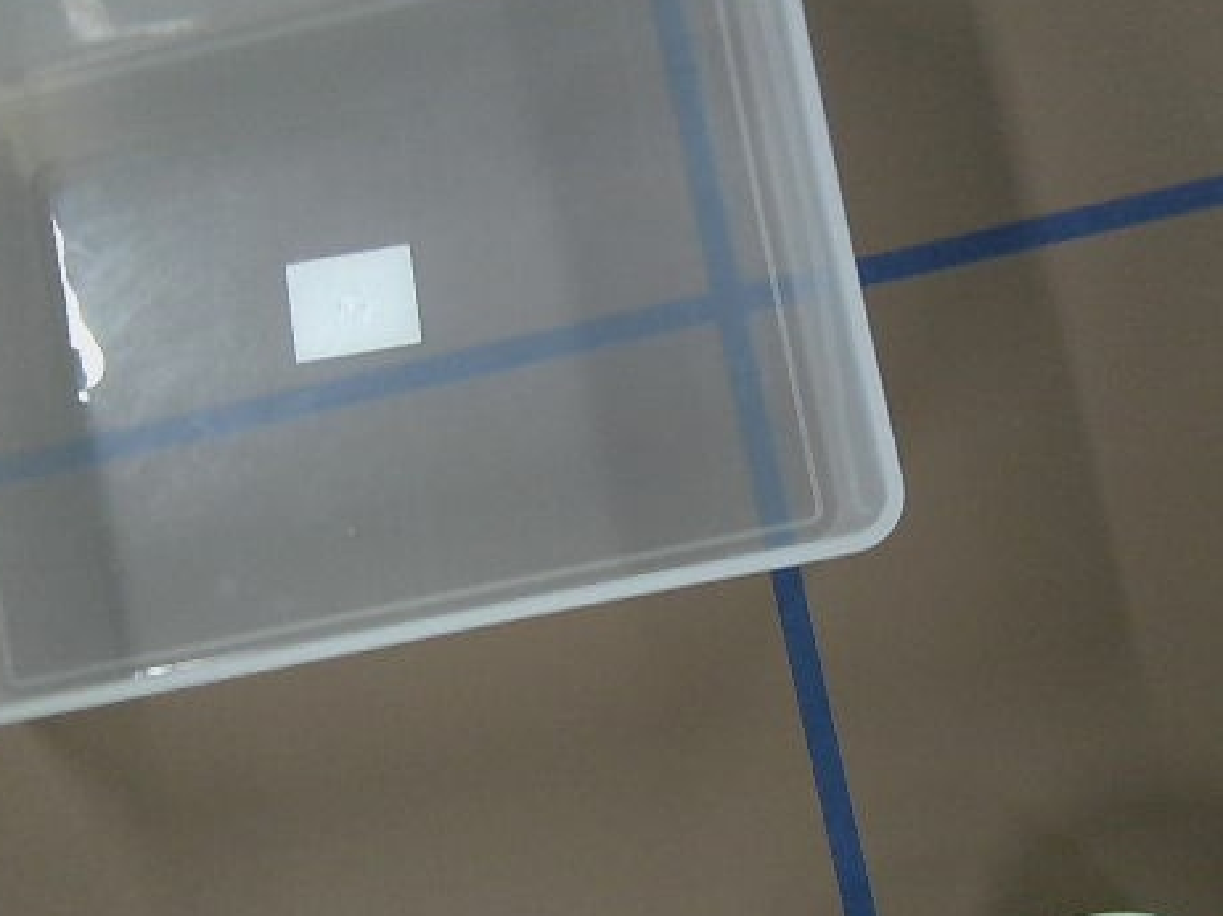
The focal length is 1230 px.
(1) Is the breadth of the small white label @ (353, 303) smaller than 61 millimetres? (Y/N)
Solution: Y
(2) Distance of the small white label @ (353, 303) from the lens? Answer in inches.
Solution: 16.8 inches
